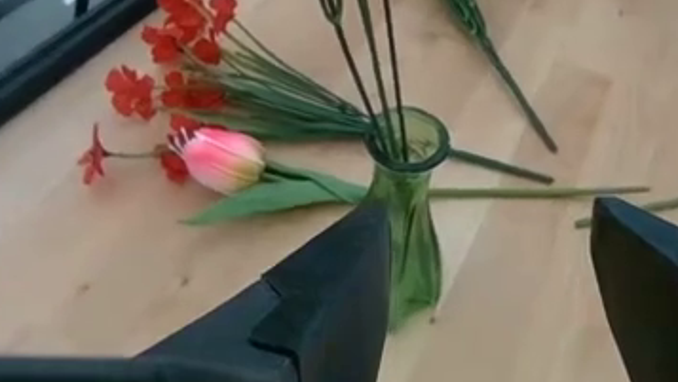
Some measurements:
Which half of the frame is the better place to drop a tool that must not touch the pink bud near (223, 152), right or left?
Right
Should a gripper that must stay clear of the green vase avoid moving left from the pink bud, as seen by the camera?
No
